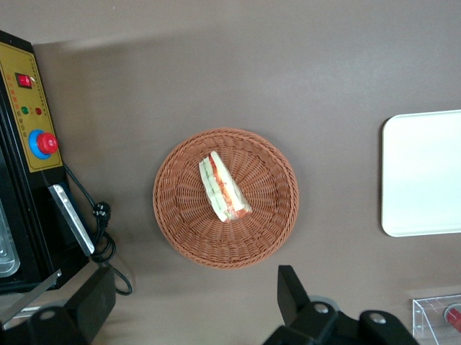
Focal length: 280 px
Hey, how wide's the round reddish-brown wicker basket?
29.6 centimeters

Quick one: the sandwich or the round reddish-brown wicker basket, which is farther out from the camera?
The round reddish-brown wicker basket

